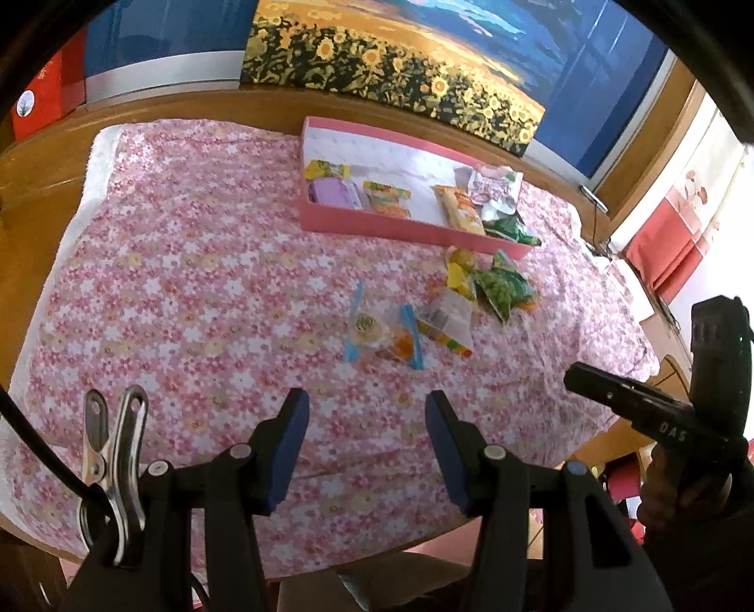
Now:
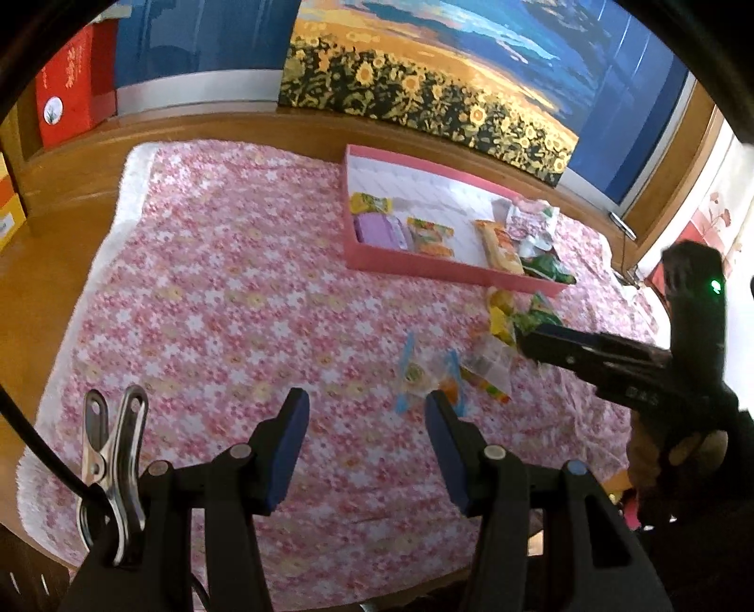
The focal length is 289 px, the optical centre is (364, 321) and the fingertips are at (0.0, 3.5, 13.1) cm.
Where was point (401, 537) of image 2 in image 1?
[358, 495]
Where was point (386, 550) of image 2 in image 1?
[343, 509]
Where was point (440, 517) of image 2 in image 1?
[399, 473]
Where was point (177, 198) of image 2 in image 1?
[140, 175]
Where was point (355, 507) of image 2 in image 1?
[305, 459]
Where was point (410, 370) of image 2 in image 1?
[361, 320]
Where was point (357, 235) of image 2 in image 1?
[311, 197]
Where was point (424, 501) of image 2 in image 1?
[381, 455]
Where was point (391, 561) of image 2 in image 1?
[350, 522]
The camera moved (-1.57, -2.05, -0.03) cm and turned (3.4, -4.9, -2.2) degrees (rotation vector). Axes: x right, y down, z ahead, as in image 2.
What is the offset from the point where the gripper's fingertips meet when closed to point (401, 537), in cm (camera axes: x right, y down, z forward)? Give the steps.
Same point in image 1: (358, 495)
Lens distortion: too large to triangulate
Depth ~ 12.2 cm
Right of the camera ~ 2.0 cm
Down from the camera ~ 11.6 cm
From the fingertips = (right, down, depth) - fingertips = (2.0, 11.6, 12.2) - (0.0, 3.5, 13.1) = (2.0, 8.1, -0.9) cm
Between the fingers? no
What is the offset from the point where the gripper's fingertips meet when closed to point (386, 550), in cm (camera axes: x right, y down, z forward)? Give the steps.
Same point in image 1: (343, 509)
Lens distortion: too large to triangulate
Depth ~ 11.7 cm
Right of the camera ~ 1.2 cm
Down from the camera ~ 12.2 cm
From the fingertips = (right, down, depth) - fingertips = (1.2, 12.2, 11.7) - (0.0, 3.5, 13.1) = (1.2, 8.7, -1.4) cm
Between the fingers? no
